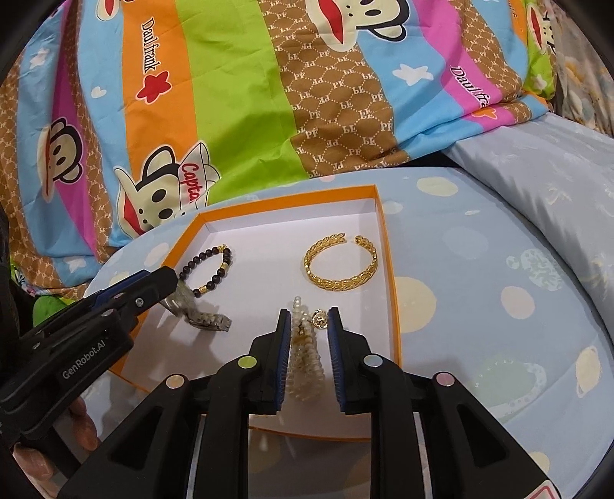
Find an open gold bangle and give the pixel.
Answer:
(340, 265)

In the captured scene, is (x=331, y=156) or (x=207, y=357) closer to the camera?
(x=207, y=357)

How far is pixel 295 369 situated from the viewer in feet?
0.427

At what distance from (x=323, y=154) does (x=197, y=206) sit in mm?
198

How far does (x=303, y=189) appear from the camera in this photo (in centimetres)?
29.0

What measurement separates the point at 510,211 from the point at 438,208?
0.292 ft

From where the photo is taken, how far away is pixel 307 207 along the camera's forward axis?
0.783 ft

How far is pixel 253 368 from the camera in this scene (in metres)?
0.072

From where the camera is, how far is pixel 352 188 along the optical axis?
0.219m

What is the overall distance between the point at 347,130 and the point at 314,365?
0.280 m

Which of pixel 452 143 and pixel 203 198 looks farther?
pixel 203 198

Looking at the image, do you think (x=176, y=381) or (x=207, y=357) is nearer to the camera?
(x=176, y=381)

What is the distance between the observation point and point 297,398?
12.2 cm

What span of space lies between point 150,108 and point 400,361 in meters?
0.463

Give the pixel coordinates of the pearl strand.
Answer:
(305, 361)

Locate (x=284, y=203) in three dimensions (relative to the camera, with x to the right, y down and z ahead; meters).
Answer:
(-0.025, -0.057, 0.241)

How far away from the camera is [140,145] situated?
0.285m

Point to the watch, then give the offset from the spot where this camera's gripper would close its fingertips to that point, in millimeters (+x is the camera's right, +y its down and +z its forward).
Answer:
(203, 315), offset (-86, 9, 46)

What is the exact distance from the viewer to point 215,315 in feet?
0.564

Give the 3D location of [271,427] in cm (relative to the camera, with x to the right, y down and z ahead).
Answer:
(-2.2, 9.7, 11.1)
